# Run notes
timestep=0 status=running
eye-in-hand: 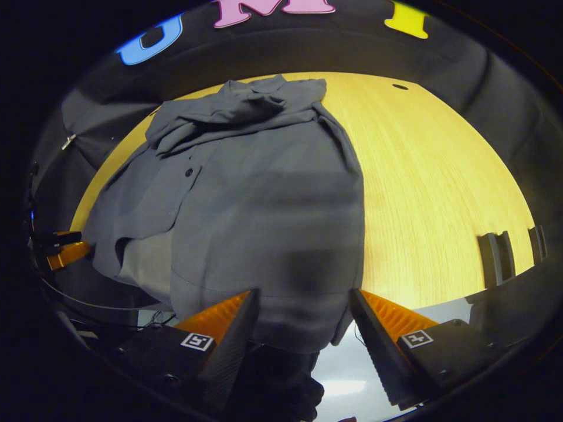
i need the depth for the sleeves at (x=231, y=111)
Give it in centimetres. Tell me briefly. Its depth is about 23.1 cm.
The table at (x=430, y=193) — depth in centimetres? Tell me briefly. 17.2 cm.
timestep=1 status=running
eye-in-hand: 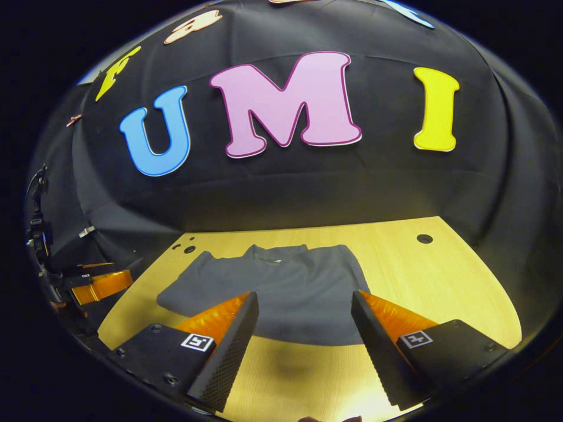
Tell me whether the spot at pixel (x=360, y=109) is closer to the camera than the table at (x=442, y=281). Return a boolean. false
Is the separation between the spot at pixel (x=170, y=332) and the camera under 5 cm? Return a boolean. false
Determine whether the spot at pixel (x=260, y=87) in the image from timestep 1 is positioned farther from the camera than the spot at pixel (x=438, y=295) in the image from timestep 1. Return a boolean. true
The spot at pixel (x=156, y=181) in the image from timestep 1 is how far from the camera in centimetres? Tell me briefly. Its depth is about 57.4 cm.
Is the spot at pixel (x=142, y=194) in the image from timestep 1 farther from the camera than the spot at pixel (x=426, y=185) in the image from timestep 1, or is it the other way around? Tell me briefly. That would be the spot at pixel (x=142, y=194) in the image from timestep 1.
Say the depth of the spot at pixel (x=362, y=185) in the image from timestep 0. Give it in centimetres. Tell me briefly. Maybe 18.7 cm.
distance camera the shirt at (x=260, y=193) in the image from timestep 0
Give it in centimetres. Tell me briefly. Approximately 20.4 cm.
